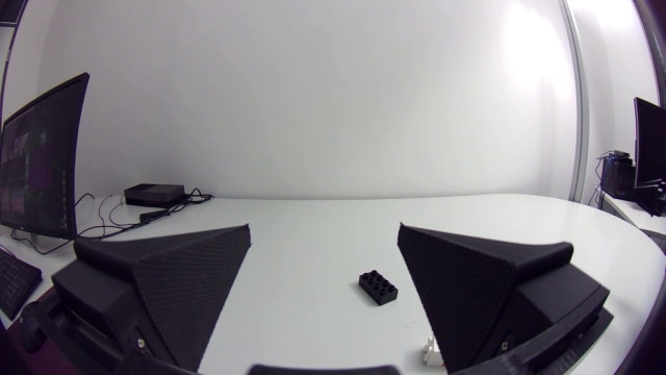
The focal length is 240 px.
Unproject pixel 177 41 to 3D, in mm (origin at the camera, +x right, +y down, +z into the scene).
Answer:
(-560, -496, 691)

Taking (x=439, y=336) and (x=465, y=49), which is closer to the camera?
(x=439, y=336)

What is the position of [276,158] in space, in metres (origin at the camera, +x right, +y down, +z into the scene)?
(-0.153, -0.036, 0.786)

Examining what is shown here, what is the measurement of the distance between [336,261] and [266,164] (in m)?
0.47

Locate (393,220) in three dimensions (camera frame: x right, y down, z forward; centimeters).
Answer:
(19.6, 13.8, 61.2)

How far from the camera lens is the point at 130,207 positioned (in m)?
0.65

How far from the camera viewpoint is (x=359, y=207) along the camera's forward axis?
71.9cm

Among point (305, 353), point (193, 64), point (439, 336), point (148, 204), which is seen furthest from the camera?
point (193, 64)

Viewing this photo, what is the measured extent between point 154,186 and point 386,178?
2.823 ft

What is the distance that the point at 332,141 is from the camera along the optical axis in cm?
77.2

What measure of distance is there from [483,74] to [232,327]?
1053 mm

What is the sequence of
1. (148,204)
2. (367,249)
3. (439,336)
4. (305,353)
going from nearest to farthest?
(439,336) → (305,353) → (367,249) → (148,204)

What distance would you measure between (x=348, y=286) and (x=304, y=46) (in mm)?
702

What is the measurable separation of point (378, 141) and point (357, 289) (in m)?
0.53

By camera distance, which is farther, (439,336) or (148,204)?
(148,204)

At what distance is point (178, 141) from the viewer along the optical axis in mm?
773

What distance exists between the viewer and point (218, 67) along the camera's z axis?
2.358 feet

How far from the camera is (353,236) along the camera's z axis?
0.52m

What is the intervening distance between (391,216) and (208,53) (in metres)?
0.82

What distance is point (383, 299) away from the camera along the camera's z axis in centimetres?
29.3

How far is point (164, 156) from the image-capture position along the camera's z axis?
30.96 inches

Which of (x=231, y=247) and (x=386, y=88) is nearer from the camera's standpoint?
(x=231, y=247)

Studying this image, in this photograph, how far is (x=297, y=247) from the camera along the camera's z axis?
48.1 centimetres
